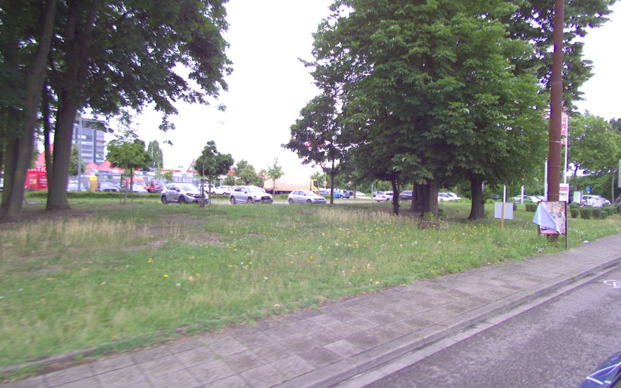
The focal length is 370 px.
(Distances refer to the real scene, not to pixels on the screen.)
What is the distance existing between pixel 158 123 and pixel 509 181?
16993 millimetres

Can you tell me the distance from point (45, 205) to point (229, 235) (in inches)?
503

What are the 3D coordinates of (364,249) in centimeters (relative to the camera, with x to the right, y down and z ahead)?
(112, 112, 787)

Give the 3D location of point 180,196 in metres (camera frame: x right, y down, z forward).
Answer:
(-9.03, 0.16, 25.66)

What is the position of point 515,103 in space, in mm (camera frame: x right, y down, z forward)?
(8144, -3456, 15109)

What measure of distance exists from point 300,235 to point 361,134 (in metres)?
12.7

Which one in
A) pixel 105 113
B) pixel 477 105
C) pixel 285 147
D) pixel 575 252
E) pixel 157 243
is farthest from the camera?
pixel 285 147

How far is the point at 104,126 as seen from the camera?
19276mm

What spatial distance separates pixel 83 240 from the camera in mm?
8625

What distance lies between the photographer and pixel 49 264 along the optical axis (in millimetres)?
6230

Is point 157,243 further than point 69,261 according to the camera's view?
Yes

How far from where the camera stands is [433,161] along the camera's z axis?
15801 millimetres

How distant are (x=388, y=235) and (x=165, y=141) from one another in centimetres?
1515

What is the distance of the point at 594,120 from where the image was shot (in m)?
51.5

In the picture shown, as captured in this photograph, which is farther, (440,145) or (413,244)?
(440,145)

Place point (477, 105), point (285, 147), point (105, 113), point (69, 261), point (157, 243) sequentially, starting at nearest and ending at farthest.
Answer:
point (69, 261), point (157, 243), point (477, 105), point (105, 113), point (285, 147)

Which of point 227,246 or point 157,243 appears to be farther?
point 157,243

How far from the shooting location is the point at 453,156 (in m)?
15.9

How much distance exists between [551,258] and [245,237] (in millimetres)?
7072

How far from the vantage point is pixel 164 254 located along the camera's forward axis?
7108 mm

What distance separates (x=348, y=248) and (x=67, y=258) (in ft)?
17.7

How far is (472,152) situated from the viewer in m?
15.6

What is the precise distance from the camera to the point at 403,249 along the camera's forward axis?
7.86 meters
